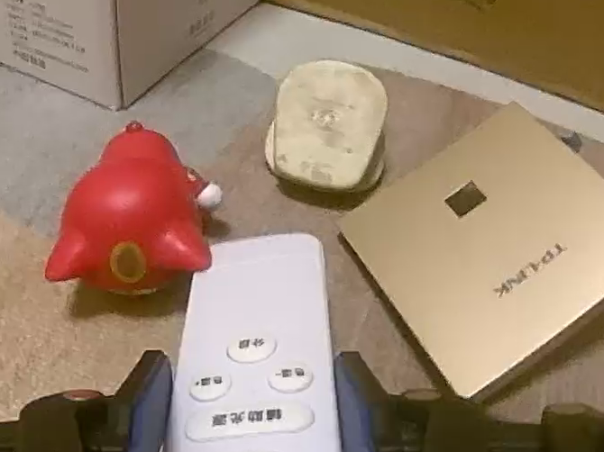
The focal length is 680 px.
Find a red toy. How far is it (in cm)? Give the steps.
Position in the image: (134, 211)
Edge pixels: (68, 193), (204, 237)
Apparent size = sqrt((204 - 68)^2 + (237 - 193)^2) = 143 px
True size ≈ 4.5 cm
Depth = focal length * true size / apparent size = 680 * 4.5 / 143 = 21.4 cm
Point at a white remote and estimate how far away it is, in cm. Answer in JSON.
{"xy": [254, 447], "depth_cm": 12.4}
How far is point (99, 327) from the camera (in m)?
0.213
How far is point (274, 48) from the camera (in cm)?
34.4
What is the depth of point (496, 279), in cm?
20.4
